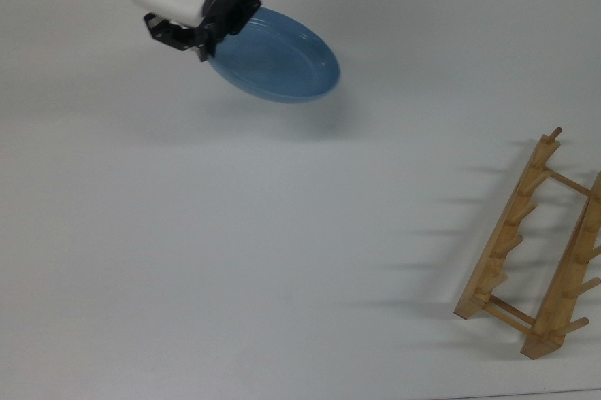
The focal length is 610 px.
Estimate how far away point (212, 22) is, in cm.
67.5
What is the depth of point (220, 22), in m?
0.672
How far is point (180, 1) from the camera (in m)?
0.526
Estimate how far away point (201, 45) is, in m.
0.702
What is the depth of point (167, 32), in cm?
65.4
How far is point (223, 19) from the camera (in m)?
0.669
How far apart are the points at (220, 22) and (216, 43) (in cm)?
5.9
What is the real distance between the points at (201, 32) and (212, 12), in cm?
6.5
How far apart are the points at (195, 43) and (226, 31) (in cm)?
3.9
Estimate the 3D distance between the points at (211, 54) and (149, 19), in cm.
10.5
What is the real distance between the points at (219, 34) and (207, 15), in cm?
8.6
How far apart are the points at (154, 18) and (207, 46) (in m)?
0.099
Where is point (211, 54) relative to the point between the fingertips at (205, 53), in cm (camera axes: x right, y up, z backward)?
0.9, -0.3, 1.1
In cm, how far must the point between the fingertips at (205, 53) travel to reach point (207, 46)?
1.5
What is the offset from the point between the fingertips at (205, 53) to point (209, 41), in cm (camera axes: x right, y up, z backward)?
0.9, 0.9, 2.6
